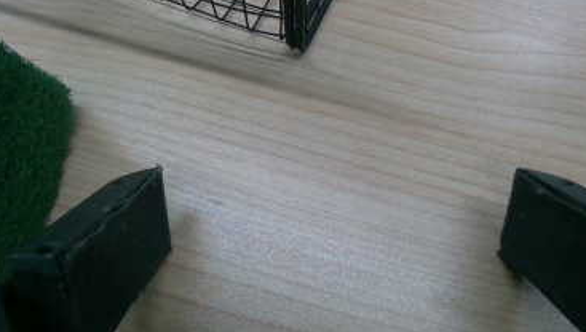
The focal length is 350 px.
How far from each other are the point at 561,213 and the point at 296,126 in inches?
2.88

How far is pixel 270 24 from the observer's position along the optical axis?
133mm

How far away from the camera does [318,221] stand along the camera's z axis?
10.0 centimetres

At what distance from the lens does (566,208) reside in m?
0.066

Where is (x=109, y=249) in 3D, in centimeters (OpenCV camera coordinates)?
(-3.4, 1.5, 6.5)

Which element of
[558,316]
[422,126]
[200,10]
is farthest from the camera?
[200,10]

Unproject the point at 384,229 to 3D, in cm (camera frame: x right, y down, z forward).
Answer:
(2.6, 1.8, 9.8)

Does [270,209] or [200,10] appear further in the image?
[200,10]

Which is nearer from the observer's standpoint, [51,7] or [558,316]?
[558,316]

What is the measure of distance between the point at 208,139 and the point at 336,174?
0.042 m

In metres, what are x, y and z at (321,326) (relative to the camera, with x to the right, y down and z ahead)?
(0.007, 0.041, 0.088)

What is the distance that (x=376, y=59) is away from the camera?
0.407ft

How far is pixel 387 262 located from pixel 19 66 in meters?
0.111

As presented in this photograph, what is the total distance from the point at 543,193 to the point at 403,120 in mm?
50

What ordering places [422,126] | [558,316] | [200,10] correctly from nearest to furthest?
[558,316] → [422,126] → [200,10]

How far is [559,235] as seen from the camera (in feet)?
0.222

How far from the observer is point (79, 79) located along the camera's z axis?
124 mm

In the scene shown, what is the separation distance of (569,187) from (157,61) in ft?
0.420

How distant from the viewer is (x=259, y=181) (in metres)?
0.105

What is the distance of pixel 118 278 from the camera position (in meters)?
0.068

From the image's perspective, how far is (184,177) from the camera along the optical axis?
0.350 feet

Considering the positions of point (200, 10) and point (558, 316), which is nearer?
point (558, 316)

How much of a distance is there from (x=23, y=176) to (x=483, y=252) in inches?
4.94
